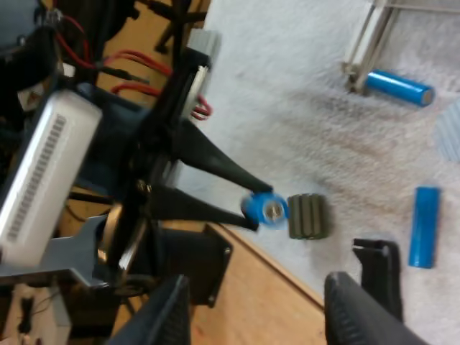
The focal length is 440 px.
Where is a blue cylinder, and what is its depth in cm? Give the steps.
Pixel: (419, 93)
Opposite edges: (397, 97), (403, 78)
Size in the image = sqrt((403 - 397)**2 + (97 - 78)**2) = 20 px
Physical size ~ 1.7 cm
Depth = focal length * physical size / size in the image = 440 * 1.7 / 20 = 37.4 cm
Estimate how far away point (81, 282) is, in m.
0.499
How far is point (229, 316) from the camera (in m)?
0.553
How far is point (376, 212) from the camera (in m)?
0.400
